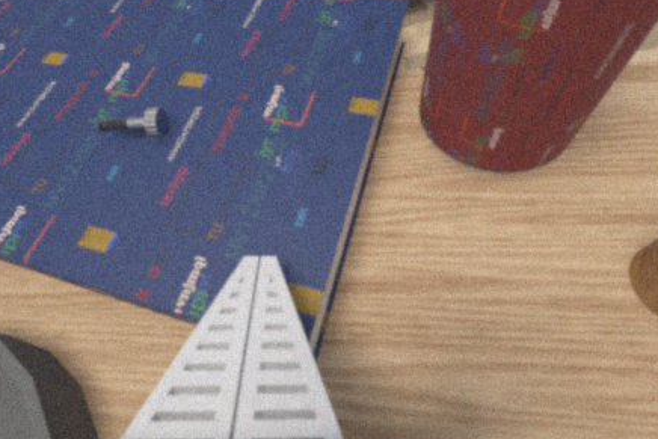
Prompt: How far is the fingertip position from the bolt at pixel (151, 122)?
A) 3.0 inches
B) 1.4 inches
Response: A

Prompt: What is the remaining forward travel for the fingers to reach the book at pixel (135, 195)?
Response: 1.4 inches.

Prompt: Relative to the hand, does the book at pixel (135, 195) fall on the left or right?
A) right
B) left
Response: B

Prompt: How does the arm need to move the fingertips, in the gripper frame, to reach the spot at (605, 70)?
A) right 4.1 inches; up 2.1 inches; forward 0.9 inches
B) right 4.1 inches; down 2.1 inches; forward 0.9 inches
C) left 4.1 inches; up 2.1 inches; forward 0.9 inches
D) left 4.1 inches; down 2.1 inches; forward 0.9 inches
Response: A

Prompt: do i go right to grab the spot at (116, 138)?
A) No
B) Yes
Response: A

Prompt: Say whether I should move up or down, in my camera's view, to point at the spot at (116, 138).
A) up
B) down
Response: A

